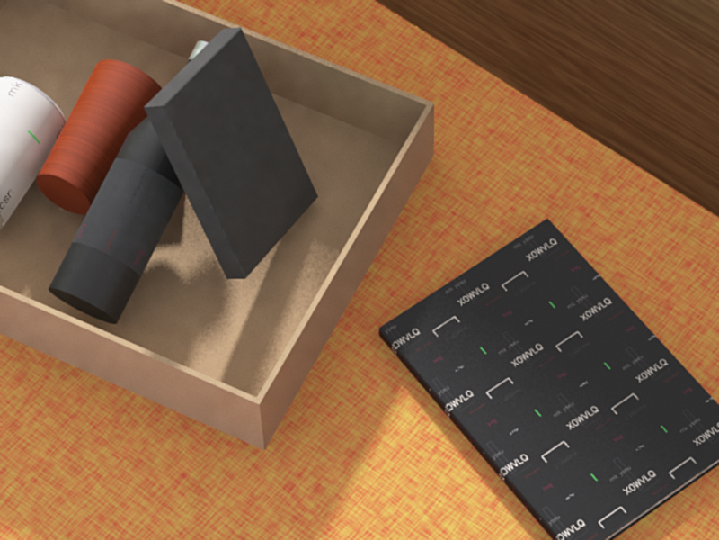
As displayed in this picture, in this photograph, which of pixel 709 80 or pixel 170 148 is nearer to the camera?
pixel 170 148

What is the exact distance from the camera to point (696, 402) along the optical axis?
1941 millimetres

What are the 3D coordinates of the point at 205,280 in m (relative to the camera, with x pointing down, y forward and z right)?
(0.008, 2.017, -0.123)

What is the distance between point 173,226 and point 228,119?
128mm

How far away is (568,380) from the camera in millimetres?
1954

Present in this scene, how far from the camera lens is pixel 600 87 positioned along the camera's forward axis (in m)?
2.428

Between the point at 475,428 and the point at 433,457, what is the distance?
0.039 metres

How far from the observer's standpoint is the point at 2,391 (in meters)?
1.972

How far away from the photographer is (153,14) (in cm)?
209.5

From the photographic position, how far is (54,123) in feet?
6.676

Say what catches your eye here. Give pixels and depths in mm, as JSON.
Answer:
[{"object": "bottle", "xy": [120, 227], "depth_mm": 1957}]

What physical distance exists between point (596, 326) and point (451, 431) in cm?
14.3

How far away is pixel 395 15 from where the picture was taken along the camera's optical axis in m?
2.150

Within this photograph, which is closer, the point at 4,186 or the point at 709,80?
the point at 4,186

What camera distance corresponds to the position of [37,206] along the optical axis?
205.6 cm

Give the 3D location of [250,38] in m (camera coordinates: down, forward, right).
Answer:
(-0.188, 2.054, -0.089)

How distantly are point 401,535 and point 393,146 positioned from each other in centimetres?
34.9

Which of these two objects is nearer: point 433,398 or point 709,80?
point 433,398
